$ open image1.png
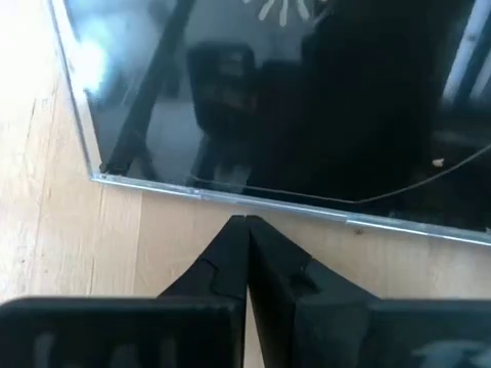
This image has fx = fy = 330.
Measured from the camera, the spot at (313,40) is 11 centimeters away.
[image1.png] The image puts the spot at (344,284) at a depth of 6 centimeters.
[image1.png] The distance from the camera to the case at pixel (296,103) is 11 centimeters.
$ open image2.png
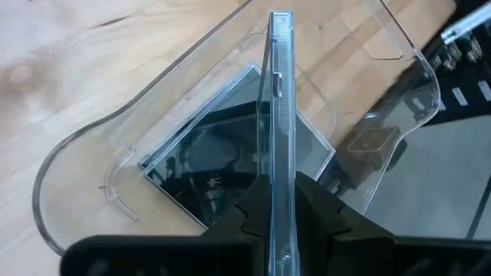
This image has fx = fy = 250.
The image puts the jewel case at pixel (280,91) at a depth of 10 centimeters.
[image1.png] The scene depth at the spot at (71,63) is 13 centimeters.
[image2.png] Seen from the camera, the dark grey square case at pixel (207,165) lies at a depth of 23 centimeters.
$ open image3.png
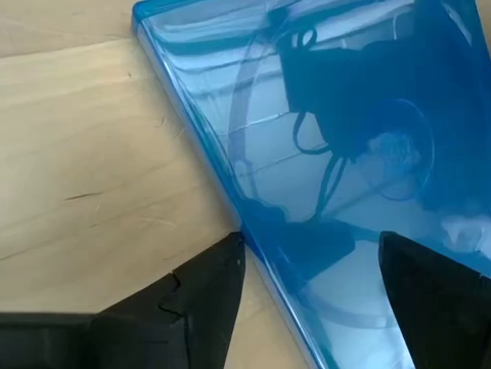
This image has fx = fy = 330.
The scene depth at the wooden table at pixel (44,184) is 9 centimeters.
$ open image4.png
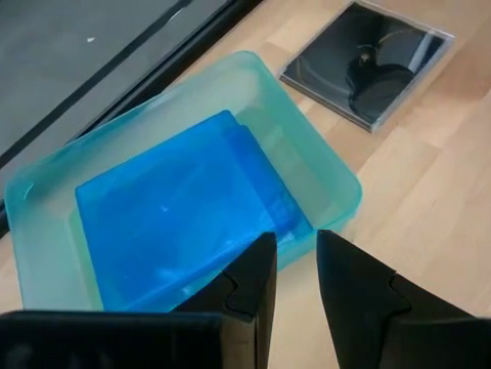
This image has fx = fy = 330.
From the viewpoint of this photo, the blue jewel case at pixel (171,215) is 32 centimeters away.
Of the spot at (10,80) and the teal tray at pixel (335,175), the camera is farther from the spot at (10,80).
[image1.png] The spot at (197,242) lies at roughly 11 centimeters from the camera.
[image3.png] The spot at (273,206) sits 11 centimeters from the camera.
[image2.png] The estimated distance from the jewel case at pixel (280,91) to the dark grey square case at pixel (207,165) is 15 centimeters.
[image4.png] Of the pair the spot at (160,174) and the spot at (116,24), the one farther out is the spot at (116,24).
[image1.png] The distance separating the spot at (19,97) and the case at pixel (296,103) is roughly 12 centimeters.
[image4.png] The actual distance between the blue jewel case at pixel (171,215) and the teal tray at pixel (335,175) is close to 16 centimeters.
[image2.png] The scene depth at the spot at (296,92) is 29 centimeters.
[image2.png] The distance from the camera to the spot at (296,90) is 29 centimeters.
